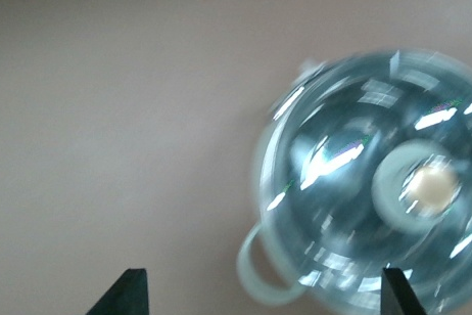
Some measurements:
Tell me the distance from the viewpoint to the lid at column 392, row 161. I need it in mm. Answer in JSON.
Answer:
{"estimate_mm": 332}
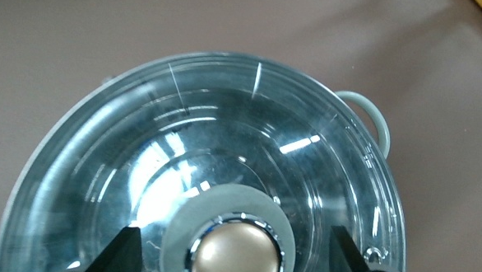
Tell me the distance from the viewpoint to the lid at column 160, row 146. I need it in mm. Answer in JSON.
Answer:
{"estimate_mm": 231}
